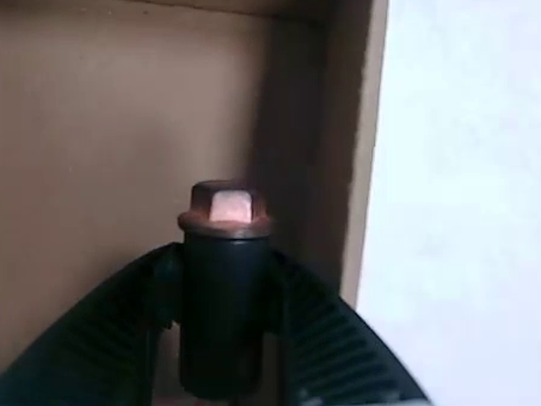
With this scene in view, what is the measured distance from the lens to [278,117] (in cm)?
18.6

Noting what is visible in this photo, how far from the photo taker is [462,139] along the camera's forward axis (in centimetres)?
18.9

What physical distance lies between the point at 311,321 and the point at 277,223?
7.6 centimetres

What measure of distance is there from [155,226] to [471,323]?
0.352ft

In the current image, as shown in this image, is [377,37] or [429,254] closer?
[377,37]

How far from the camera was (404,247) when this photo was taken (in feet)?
0.603

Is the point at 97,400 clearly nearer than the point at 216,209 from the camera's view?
Yes

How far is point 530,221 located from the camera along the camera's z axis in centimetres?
18.7

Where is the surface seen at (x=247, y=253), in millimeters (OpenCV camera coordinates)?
(-5, 11, 120)

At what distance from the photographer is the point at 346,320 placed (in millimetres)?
108

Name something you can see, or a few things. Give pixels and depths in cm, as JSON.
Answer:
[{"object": "cardboard box", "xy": [66, 161], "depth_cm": 17.9}]

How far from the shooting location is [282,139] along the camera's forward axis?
7.29 inches

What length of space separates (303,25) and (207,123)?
49 millimetres

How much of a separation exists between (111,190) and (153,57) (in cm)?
4.9

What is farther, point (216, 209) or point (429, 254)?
point (429, 254)

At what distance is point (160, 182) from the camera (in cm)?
18.1

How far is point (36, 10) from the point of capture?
18.5cm

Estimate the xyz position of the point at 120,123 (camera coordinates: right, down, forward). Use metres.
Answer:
(-0.052, -0.027, 0.182)
